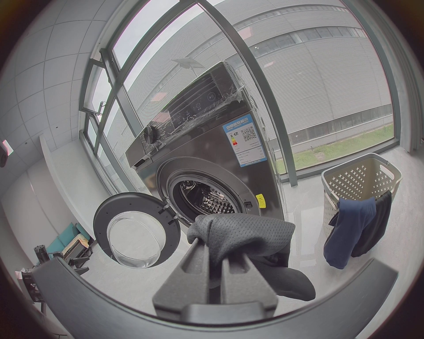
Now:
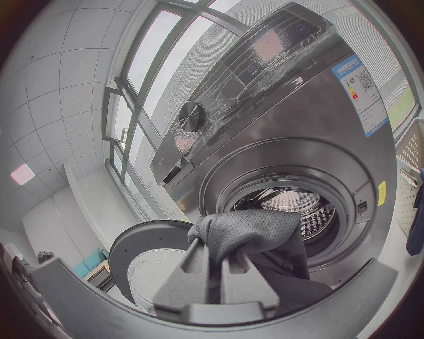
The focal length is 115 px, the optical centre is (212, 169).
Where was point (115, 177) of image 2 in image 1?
[88, 149]
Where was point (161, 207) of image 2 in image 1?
[130, 180]
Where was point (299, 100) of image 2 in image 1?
[201, 140]
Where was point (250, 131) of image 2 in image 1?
[180, 150]
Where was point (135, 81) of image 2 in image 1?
[119, 57]
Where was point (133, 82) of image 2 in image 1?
[117, 56]
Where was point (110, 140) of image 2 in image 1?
[87, 111]
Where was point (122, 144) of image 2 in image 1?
[99, 116]
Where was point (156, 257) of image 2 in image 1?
[127, 217]
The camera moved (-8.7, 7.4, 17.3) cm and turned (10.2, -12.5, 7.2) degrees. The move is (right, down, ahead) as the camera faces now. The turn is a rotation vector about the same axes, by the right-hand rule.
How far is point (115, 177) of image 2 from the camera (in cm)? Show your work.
Match in image 1: (88, 149)
Lens distortion: too large to triangulate
Depth by eye ≈ 302.4 cm
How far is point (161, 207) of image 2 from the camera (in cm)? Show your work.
Match in image 1: (130, 180)
Lens distortion: too large to triangulate
Depth by eye ≈ 240.9 cm
